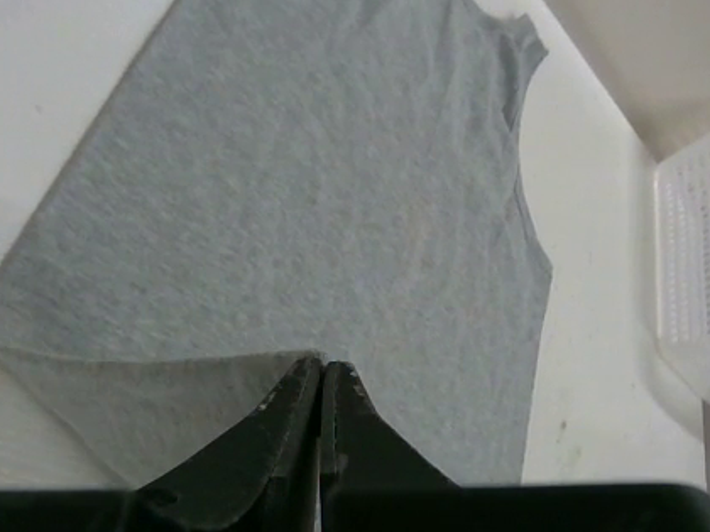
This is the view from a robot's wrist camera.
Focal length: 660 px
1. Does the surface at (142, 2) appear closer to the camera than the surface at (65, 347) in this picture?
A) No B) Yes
A
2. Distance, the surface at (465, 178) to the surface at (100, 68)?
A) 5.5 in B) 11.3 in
B
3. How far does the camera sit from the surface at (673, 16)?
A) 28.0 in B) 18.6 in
A
